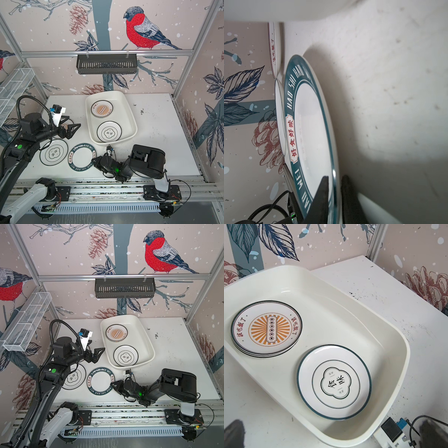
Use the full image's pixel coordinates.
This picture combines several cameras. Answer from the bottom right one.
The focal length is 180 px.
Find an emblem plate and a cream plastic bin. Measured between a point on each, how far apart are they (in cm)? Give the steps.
Emblem plate: at (334, 382), depth ≈ 44.2 cm
Cream plastic bin: at (353, 323), depth ≈ 54.9 cm
Offset across the image ≈ 14.8 cm
Depth offset = 54.9 - 44.2 = 10.7 cm
Distance = √(offset across the image² + depth offset²) = √(14.8² + 10.7²) = 18.3 cm
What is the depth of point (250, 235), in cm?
53.2
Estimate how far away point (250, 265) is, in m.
0.59
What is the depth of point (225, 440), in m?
0.08
